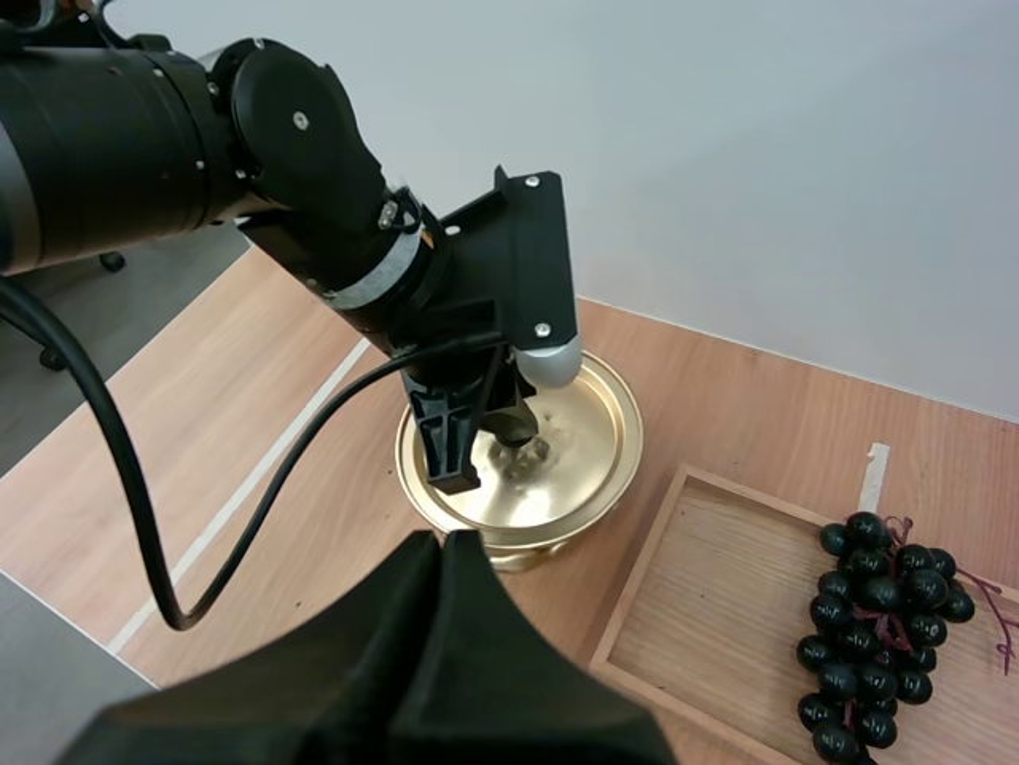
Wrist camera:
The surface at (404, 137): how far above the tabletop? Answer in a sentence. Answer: Measured up from the tabletop, the surface at (404, 137) is at 144 mm.
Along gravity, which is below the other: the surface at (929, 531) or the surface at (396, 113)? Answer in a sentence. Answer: The one that's lower is the surface at (929, 531).
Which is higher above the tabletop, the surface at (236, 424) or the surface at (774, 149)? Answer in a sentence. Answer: Of the surface at (236, 424) and the surface at (774, 149), the surface at (774, 149) is higher.
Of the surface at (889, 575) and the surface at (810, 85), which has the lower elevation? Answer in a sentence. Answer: The one that's lower is the surface at (889, 575).
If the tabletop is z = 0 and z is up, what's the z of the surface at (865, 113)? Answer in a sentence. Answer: Relative to the tabletop, the height of the surface at (865, 113) is 223 mm.
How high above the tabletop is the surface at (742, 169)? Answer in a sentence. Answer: Relative to the tabletop, the height of the surface at (742, 169) is 172 mm.
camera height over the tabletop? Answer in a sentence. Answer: The lens's height over the tabletop is 428 mm.
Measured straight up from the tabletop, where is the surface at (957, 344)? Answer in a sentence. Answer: The surface at (957, 344) is 63 mm above the tabletop.
